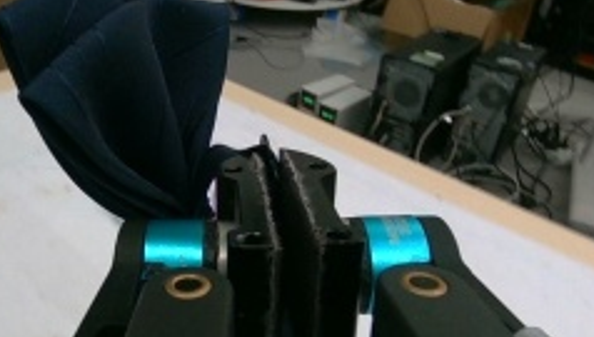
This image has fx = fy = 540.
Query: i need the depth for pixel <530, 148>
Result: 7 ft
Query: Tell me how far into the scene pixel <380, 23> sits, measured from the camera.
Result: 11 ft
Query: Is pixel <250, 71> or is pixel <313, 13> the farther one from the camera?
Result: Pixel <313, 13>
